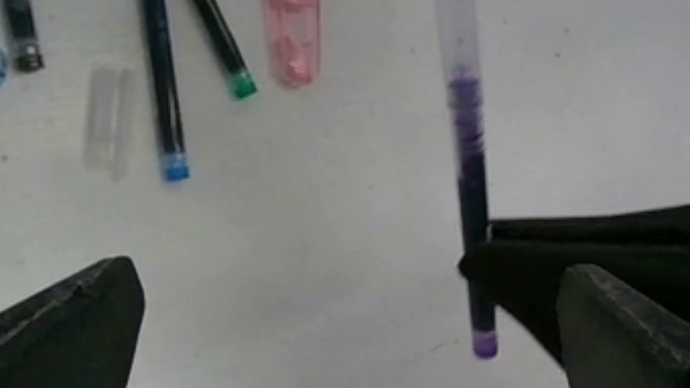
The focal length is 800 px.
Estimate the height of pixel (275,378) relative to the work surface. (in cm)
Its height is 0.0 cm.
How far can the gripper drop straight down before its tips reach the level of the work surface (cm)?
I'd estimate 19.1 cm.
